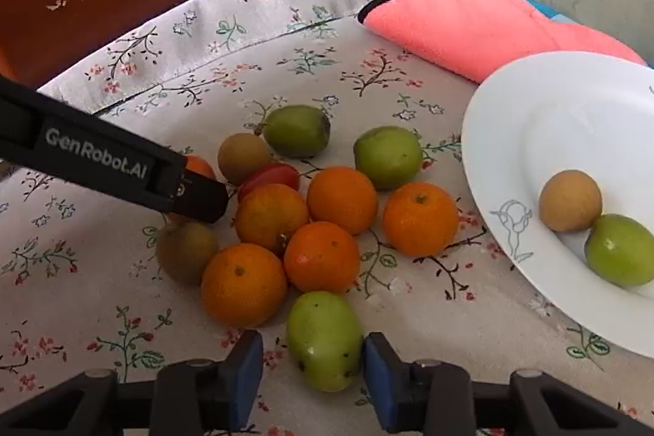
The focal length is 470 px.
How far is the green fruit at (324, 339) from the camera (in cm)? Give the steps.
Actual size ≈ 3.5 cm
Edges: (324, 291), (324, 392)
Size in the image = 392 - 291 = 101 px
Depth = focal length * actual size / size in the image = 470 * 3.5 / 101 = 16.3 cm
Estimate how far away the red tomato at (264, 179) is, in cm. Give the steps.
Actual size ≈ 2.8 cm
Edges: (240, 184), (298, 174)
Size in the image = sqrt((298 - 240)^2 + (184 - 174)^2) = 59 px
Depth = focal length * actual size / size in the image = 470 * 2.8 / 59 = 22.3 cm
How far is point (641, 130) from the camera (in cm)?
22.1
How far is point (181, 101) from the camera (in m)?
0.296
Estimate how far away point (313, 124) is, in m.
0.229
